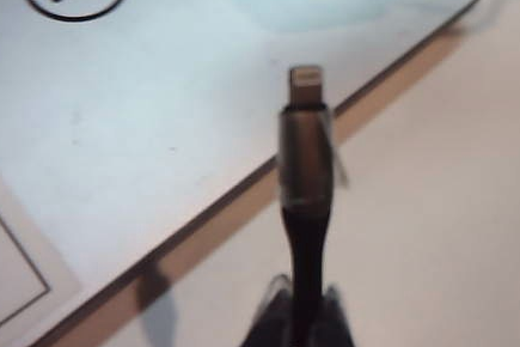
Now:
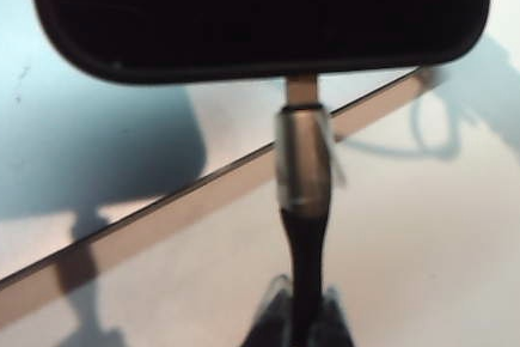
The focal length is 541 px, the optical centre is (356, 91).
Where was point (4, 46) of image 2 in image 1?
[53, 99]
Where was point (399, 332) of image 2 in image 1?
[473, 283]
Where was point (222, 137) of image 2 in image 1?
[260, 136]
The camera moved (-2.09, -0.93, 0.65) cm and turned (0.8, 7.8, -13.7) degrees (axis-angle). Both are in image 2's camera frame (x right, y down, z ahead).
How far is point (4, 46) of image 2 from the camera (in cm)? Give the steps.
In image 1: (53, 99)
Lens distortion: small
Corrected for the turn = (53, 99) rotated by (-0.8, -7.8, 13.7) degrees = (-45, 20)
Disparity in x = -45 - 4 = -49 px
Pixels from centre = -45 - 356 = -401 px
Depth = (focal length · move right - pixels from centre · move ahead) / disparity = (541 · (-2.09) - (-401) · 0.65) / (-49) = (-1130.69 - (-260.65)) / (-49) = -870.04 / (-49) = 17.8 cm
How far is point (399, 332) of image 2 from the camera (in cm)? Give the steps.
In image 1: (473, 283)
Lens distortion: small
Corrected for the turn = (473, 283) rotated by (-0.8, -7.8, 13.7) degrees = (350, 302)
Disparity in x = 350 - 399 = -49 px
Pixels from centre = 350 - 356 = -6 px
Depth = (focal length · move right - pixels from centre · move ahead) / disparity = (541 · (-2.09) - (-6) · 0.65) / (-49) = (-1130.69 - (-3.9)) / (-49) = -1126.79 / (-49) = 23.0 cm
